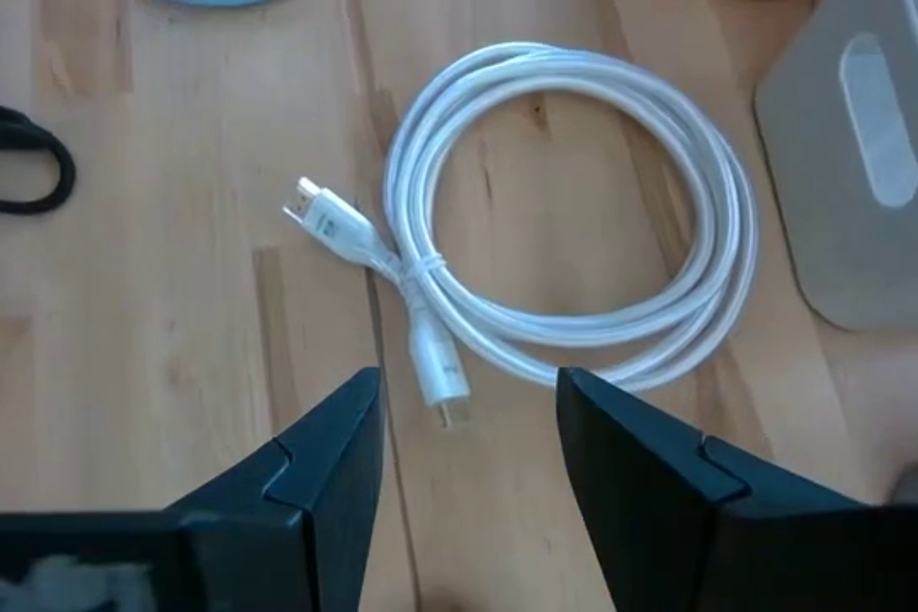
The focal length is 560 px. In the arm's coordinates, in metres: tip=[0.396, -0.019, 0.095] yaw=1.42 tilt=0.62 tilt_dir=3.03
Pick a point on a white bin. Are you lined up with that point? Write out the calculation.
White bin: pixel (866, 99)
Going straight down, the gripper lands at: (462, 421)
Offset right in the image ≈ 0.136 m
Offset up in the image ≈ 0.105 m
Image right, in the arm's axes = (cos(yaw), sin(yaw)) = (cos(1.42), sin(1.42)) = (0.150, 0.989)
Image up, in the arm's axes = (-sin(yaw), cos(yaw)) = (-0.989, 0.150)
Move = offset right × image right + offset up × image up = 0.136 × (0.150, 0.989) + 0.105 × (-0.989, 0.150) = (-0.083, 0.150) m
New position = tip + move = (0.396, -0.019) + (-0.083, 0.150) = (0.313, 0.131) m
Distance to move = √((-0.083)² + 0.150²) = 0.171 m
Lined up (within 0.02 m)? 0.171 ≥ 0.02, so no
